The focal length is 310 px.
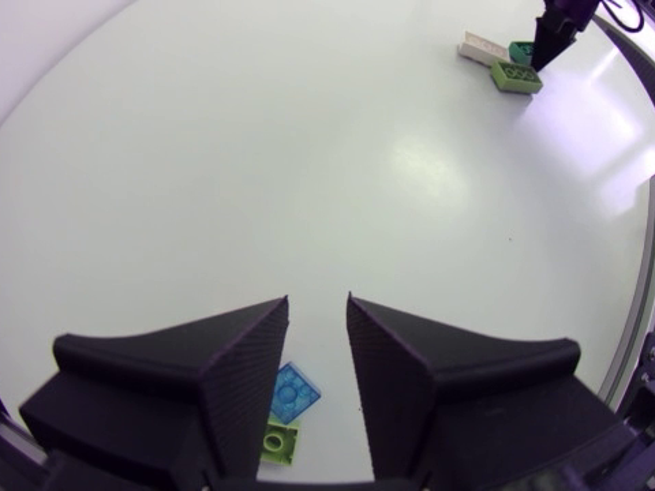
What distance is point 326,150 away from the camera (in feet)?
0.84

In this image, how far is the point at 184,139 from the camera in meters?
0.26

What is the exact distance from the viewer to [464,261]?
23.2 cm

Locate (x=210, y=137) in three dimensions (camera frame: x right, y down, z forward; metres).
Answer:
(-0.107, -0.099, 0.259)

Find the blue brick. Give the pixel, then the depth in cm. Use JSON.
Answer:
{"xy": [292, 390], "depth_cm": 19.1}

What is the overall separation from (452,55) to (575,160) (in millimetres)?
193

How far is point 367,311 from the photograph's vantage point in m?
0.09

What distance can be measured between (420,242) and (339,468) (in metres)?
0.19

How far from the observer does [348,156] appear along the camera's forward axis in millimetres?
255

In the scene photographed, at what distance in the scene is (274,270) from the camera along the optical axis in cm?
22.8

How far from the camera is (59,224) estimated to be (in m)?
0.23

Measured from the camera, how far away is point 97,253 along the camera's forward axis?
0.743 feet

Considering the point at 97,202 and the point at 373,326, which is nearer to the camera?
the point at 373,326

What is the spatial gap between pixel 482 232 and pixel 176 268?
252 millimetres

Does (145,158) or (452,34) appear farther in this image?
(452,34)

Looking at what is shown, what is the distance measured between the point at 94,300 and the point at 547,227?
421 mm

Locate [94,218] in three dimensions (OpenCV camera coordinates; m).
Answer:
(-0.221, -0.021, 0.235)

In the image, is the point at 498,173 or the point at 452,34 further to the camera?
the point at 452,34
